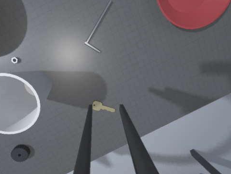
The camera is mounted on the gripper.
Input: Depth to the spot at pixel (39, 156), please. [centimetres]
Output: 26.5 cm, roughly.
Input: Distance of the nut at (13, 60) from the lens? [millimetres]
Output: I'd estimate 203 mm.
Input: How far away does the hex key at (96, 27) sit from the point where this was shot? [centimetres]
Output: About 22.3 cm.
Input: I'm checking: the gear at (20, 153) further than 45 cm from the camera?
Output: No.
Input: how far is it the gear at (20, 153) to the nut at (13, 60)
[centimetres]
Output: roughly 18.7 cm
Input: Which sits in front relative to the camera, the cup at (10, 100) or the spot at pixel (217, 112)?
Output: The cup at (10, 100) is nearer the lens.
